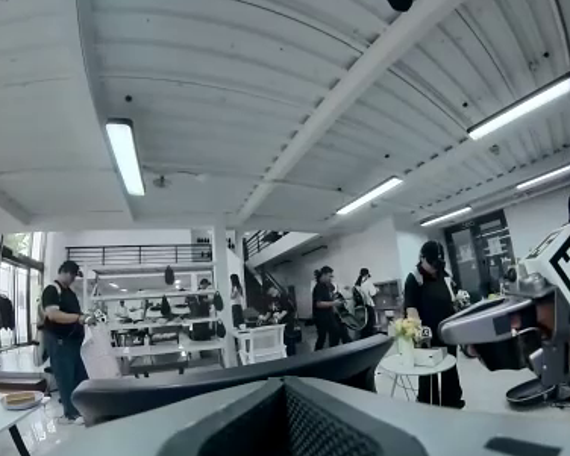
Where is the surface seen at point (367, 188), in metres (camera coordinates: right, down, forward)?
(1.437, -0.707, 3.907)

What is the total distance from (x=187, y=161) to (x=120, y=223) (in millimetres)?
1999

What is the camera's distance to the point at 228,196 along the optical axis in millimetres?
3659

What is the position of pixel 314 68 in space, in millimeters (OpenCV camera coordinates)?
(241, -1295, 1697)

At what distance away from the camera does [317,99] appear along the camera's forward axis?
202.0 cm

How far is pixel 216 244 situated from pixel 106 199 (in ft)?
6.356

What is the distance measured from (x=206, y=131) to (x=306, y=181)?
67.21 inches

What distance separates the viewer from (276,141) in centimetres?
255.5

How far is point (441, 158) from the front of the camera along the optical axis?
2938mm

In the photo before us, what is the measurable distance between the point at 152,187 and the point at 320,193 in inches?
103.78

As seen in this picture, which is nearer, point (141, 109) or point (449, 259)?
point (141, 109)

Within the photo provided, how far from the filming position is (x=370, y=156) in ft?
9.813

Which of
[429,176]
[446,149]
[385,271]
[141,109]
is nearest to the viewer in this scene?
[141,109]

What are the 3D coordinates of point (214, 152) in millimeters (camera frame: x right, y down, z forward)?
(-808, -895, 2570)

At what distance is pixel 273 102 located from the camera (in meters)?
2.004

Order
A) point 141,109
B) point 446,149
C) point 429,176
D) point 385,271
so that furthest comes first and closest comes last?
point 385,271 → point 429,176 → point 446,149 → point 141,109

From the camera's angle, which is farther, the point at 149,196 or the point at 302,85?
the point at 149,196

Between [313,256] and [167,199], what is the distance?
354.8cm

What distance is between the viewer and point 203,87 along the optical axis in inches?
67.56

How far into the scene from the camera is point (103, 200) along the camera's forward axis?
298.3cm

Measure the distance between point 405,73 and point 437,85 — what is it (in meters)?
0.402

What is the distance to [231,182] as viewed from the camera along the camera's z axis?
3273 millimetres

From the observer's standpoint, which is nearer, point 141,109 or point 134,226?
point 141,109
